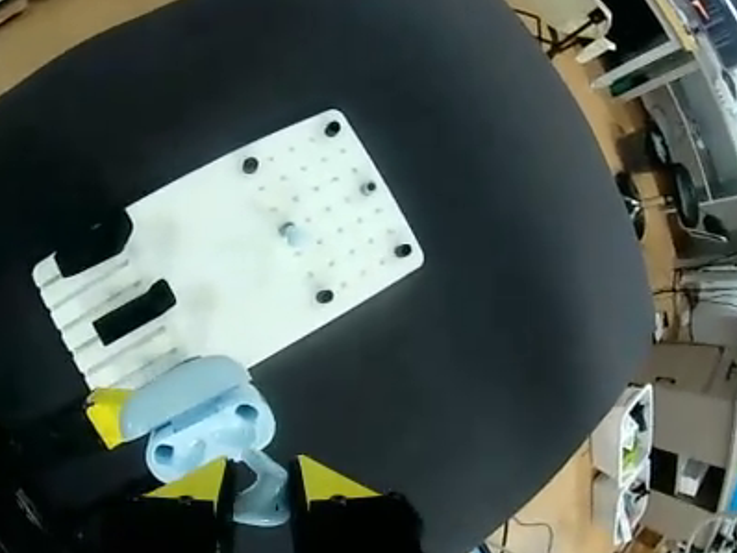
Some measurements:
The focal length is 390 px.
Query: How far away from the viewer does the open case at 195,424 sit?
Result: 11.5 cm.
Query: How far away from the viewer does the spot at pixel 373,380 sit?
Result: 33.0 cm.
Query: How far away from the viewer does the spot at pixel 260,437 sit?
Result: 12.6 cm.
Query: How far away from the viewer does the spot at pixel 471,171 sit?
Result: 38.7 cm.
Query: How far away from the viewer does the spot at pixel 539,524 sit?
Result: 129.6 cm.
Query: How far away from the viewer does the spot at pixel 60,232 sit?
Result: 24.1 cm.
